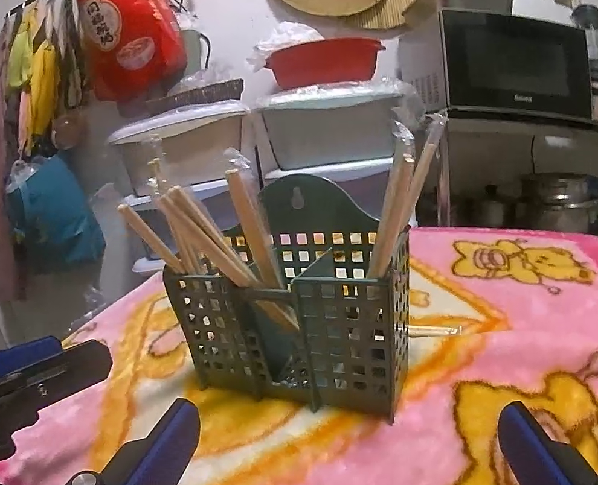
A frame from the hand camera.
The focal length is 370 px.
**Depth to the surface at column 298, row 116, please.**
77.1cm.

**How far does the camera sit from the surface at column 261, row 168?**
86.7cm.

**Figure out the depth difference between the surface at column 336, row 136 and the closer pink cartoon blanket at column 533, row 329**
49.1cm.

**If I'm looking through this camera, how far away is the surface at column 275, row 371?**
27.5cm.

